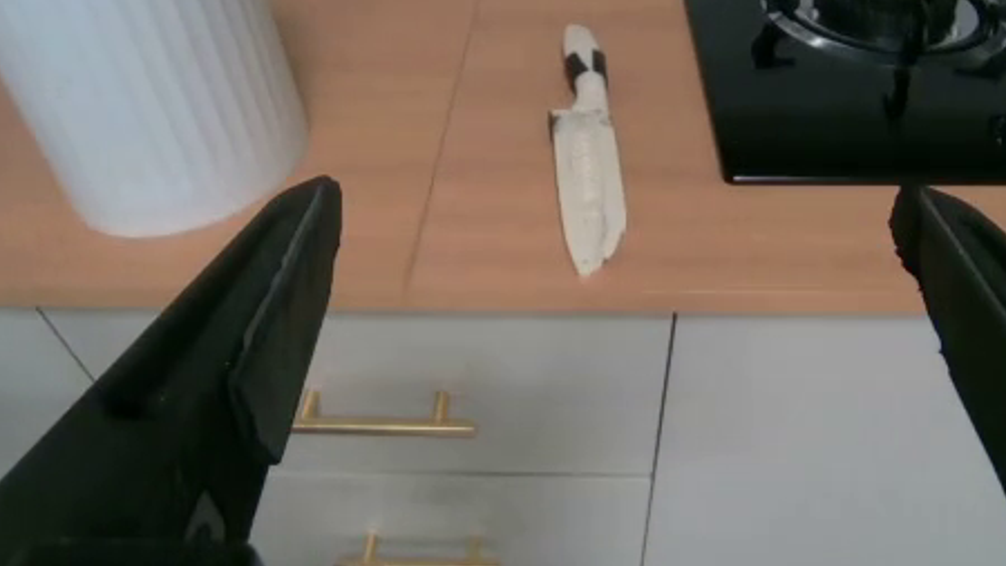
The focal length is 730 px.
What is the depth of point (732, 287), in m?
0.422
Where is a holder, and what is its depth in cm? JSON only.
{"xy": [106, 21], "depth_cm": 35.6}
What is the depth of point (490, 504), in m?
0.664
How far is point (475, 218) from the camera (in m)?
0.461
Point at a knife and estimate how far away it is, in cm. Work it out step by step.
Location: (589, 175)
Opposite edges: (553, 154), (618, 145)
Span in the image = sqrt((618 - 553)^2 + (154 - 145)^2) = 66 px
Real span: about 4.4 cm
Distance = focal length * real span / span in the image = 730 * 4.4 / 66 = 48.7 cm
